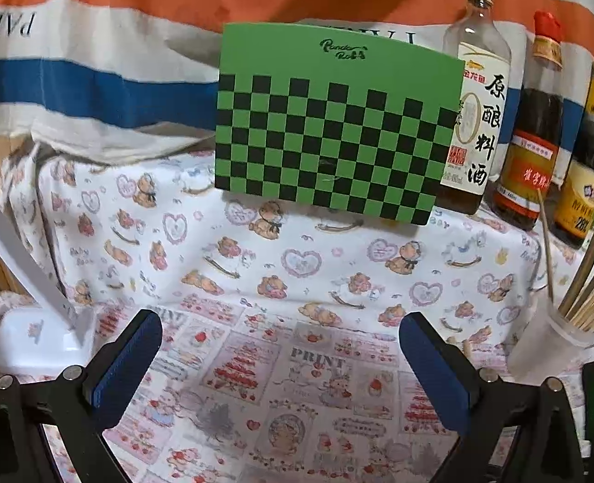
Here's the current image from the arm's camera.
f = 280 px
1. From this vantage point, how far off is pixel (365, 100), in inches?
About 6.5 inches.
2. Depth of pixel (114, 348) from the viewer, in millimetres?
About 74 millimetres.
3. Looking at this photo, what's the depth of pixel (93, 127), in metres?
About 0.216 metres.
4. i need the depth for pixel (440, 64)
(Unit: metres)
About 0.143 metres.
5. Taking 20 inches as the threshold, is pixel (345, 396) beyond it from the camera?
No.
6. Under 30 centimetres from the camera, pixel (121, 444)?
Yes.
